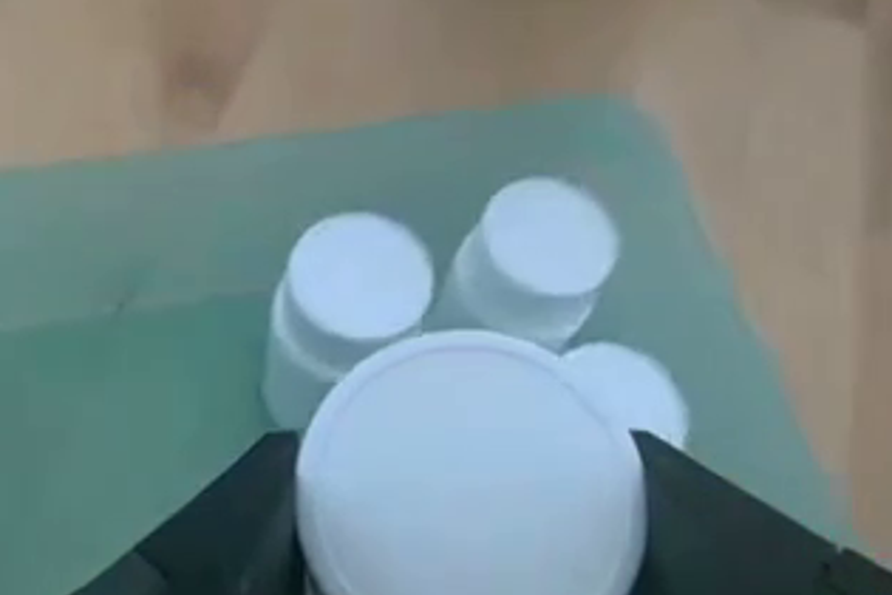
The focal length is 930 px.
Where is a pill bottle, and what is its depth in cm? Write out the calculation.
Location: (468, 528)
Opposite edges: (301, 450), (636, 571)
Apparent size = √((636 - 301)² + (571 - 450)²) = 356 px
True size ≈ 3.5 cm
Distance = focal length · true size / apparent size = 930 · 3.5 / 356 = 9.1 cm
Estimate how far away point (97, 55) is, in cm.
33.6
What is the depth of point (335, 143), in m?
0.253
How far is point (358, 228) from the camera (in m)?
0.230
